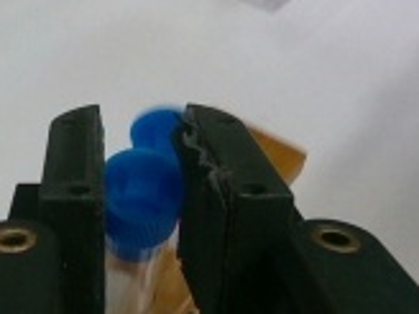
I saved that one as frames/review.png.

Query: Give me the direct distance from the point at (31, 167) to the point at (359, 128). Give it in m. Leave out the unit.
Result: 0.175
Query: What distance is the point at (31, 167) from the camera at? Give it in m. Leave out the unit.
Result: 0.271
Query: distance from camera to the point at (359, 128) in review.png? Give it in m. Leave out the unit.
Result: 0.321
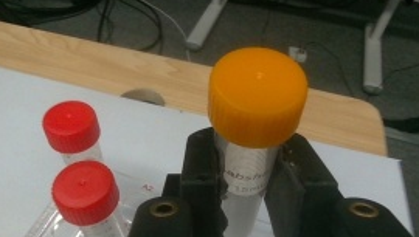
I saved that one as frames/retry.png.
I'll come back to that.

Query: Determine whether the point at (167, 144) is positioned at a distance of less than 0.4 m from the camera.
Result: Yes
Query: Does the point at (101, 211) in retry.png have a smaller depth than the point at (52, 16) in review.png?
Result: Yes
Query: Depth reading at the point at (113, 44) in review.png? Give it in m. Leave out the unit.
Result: 0.353
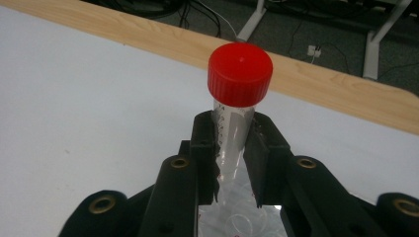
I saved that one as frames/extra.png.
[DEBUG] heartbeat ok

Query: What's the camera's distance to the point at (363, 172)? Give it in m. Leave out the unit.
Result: 0.200
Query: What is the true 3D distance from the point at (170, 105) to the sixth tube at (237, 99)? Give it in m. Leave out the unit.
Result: 0.191
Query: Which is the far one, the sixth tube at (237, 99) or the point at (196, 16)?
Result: point at (196, 16)
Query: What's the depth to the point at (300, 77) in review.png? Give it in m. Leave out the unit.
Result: 0.348
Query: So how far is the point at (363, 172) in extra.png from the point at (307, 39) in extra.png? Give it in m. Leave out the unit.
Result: 1.369
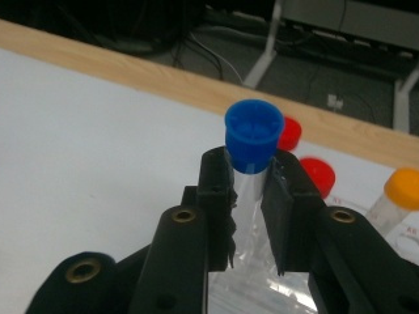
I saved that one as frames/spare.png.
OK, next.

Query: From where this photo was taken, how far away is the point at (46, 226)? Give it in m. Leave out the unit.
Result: 0.244
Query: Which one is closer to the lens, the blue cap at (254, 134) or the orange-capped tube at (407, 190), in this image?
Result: blue cap
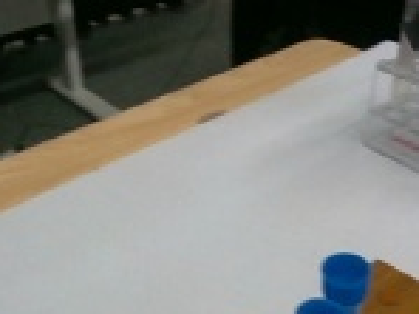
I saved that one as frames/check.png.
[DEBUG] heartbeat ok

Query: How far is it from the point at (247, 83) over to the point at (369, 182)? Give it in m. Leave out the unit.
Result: 0.234
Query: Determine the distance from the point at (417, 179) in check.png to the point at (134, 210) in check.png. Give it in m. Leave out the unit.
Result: 0.216
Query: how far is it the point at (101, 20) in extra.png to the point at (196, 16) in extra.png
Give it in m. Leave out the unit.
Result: 1.275
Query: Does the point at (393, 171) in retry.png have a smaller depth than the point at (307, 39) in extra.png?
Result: Yes
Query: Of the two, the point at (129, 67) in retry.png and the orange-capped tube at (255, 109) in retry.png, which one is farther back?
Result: point at (129, 67) in retry.png
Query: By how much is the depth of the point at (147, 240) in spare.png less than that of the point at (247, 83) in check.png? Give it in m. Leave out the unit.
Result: 0.422
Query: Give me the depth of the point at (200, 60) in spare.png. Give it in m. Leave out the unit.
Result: 1.635
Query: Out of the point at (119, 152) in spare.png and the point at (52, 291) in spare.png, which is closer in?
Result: point at (52, 291) in spare.png
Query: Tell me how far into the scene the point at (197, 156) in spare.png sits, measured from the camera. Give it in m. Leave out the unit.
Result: 0.306
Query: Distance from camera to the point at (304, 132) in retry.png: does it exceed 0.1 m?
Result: Yes
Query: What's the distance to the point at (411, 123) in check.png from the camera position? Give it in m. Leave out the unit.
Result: 0.477
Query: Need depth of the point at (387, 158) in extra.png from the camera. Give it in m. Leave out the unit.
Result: 0.209
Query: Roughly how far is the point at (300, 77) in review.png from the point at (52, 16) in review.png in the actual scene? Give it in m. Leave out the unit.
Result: 0.169
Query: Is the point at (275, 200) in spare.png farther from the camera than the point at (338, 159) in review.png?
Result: No
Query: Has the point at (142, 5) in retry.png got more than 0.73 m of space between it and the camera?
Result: Yes
